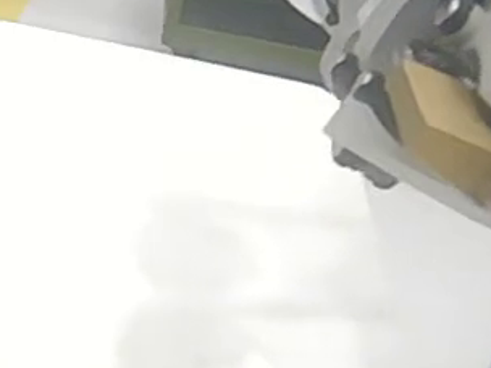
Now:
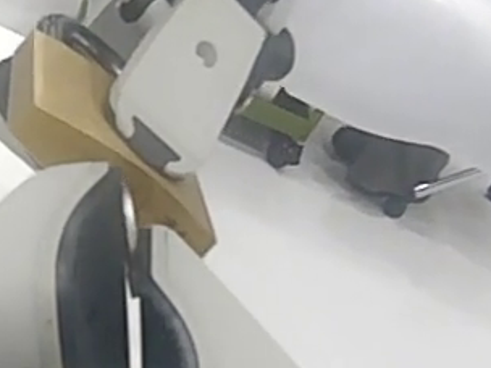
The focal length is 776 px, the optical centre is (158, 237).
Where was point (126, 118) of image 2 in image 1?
out of view
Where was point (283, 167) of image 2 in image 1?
hidden
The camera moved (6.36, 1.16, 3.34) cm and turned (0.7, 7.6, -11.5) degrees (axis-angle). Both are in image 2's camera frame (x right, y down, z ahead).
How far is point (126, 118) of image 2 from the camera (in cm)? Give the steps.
In image 1: out of view, so can't triangulate
Depth by eye ~ 14.0 cm
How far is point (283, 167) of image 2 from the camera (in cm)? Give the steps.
In image 1: hidden, so can't triangulate
Depth by eye ~ 204.7 cm
